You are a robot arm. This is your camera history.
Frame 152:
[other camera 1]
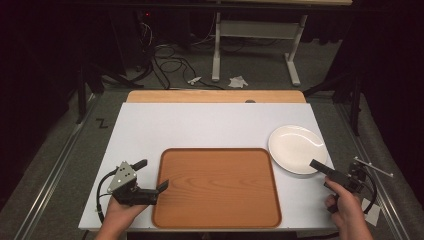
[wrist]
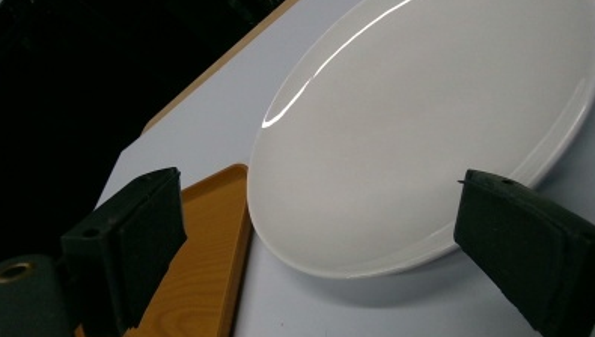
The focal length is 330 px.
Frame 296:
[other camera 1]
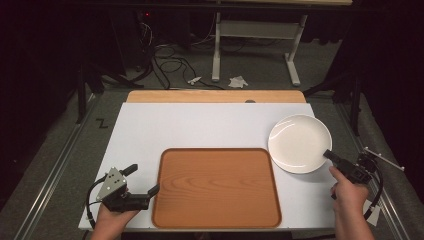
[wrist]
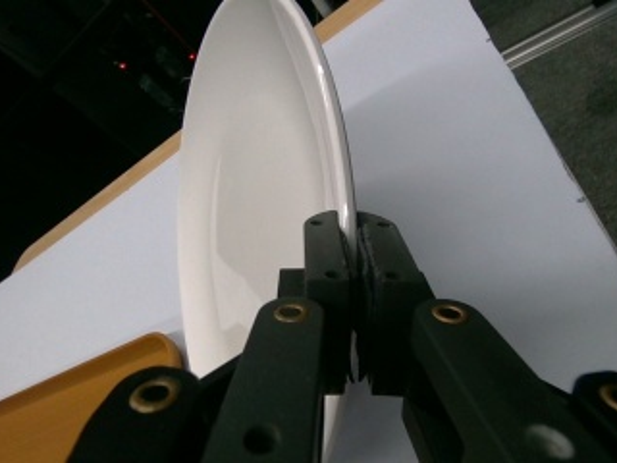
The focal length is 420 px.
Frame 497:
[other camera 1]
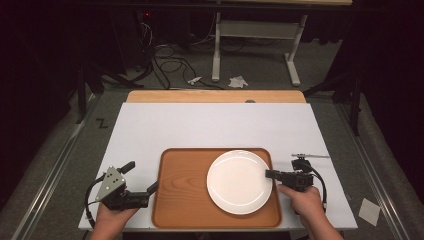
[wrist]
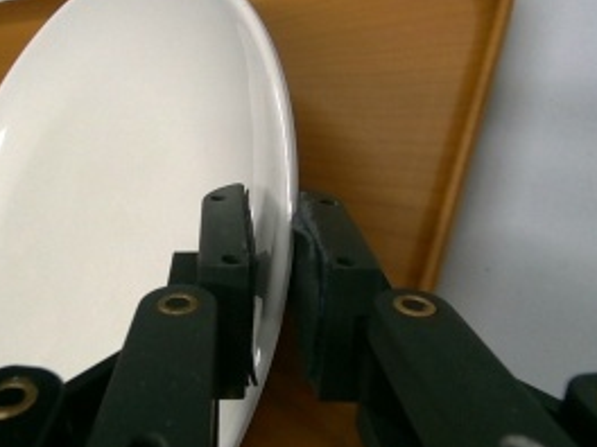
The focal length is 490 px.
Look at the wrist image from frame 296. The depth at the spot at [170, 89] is 183.7 cm.
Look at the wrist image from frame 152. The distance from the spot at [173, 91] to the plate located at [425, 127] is 152.8 cm.
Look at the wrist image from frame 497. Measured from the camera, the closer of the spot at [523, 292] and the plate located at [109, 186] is the spot at [523, 292].
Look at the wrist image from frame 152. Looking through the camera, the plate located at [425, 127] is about 16.7 cm away.
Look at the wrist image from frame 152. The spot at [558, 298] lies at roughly 6.3 cm from the camera.
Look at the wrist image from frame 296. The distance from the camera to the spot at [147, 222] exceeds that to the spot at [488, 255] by 23.8 cm.
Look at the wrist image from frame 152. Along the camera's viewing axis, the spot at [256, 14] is 172.5 cm out.
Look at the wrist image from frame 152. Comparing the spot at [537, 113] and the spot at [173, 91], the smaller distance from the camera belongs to the spot at [537, 113].
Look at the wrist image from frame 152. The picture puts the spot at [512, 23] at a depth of 16.2 cm.
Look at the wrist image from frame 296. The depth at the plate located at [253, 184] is 21.7 cm.
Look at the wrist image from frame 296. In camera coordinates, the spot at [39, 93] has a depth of 131.7 cm.
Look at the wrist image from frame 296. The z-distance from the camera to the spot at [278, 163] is 19.8 cm.
